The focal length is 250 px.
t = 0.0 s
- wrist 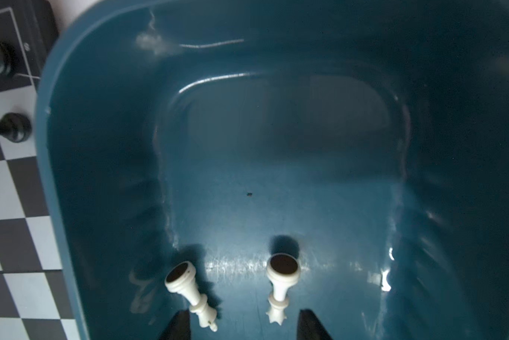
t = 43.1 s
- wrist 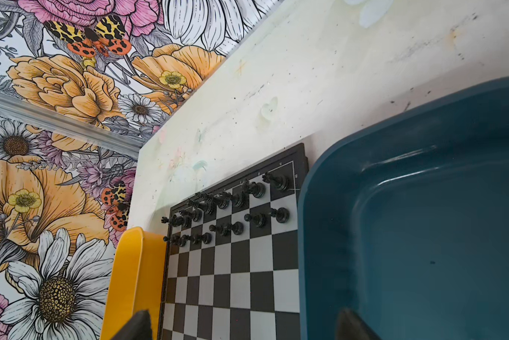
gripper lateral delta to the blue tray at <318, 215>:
6.2 cm to the right
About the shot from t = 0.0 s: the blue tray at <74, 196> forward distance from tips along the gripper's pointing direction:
2.9 cm
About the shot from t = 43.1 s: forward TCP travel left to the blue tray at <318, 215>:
10.3 cm
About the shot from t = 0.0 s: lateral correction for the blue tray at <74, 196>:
6.8 cm to the left
